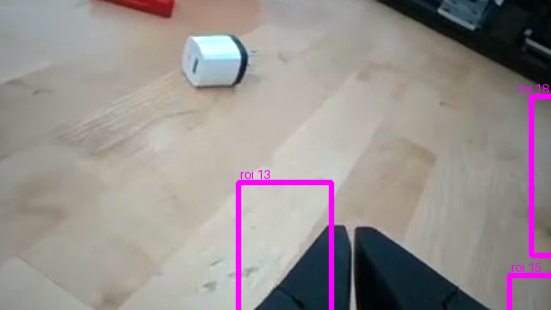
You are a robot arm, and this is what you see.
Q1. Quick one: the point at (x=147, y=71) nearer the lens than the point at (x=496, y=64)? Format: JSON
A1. {"result": true}

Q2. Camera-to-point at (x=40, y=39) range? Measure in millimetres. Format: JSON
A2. {"result_mm": 327}

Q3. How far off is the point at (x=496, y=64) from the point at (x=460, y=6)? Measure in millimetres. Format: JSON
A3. {"result_mm": 103}

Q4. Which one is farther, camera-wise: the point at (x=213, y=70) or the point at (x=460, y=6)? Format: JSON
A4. {"result": "point at (x=460, y=6)"}

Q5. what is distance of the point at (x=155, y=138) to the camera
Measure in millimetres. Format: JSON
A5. {"result_mm": 288}

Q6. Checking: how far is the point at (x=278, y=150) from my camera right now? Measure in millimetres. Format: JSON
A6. {"result_mm": 316}

